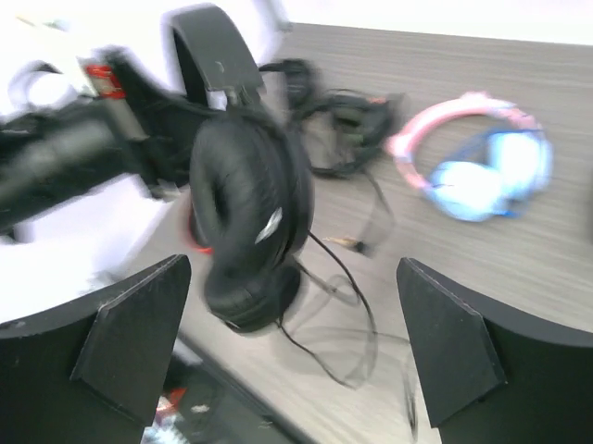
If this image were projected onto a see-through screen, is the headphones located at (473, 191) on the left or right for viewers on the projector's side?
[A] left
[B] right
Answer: [B] right
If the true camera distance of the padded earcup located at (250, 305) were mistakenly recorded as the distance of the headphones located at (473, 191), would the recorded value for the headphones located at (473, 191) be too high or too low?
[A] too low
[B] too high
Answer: [A] too low
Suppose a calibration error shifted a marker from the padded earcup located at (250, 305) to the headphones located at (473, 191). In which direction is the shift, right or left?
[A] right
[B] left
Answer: [A] right
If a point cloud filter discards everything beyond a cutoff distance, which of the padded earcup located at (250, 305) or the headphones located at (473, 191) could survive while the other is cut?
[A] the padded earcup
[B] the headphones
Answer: [A] the padded earcup
